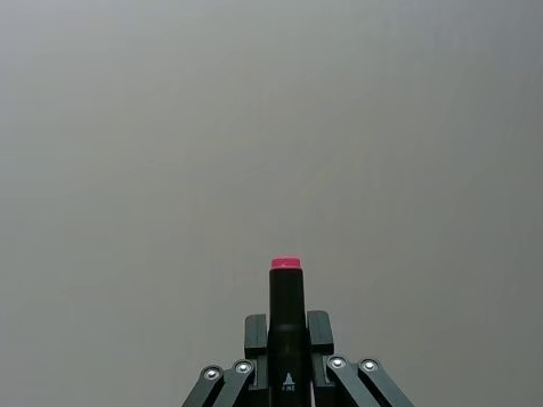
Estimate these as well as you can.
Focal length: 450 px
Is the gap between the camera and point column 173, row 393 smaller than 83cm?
yep
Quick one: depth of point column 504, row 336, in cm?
about 33.3cm
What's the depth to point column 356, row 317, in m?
about 0.345m
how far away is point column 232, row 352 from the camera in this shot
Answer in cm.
about 33.6cm
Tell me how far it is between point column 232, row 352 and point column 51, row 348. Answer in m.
about 0.141m
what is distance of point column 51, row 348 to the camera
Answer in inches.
about 13.7in
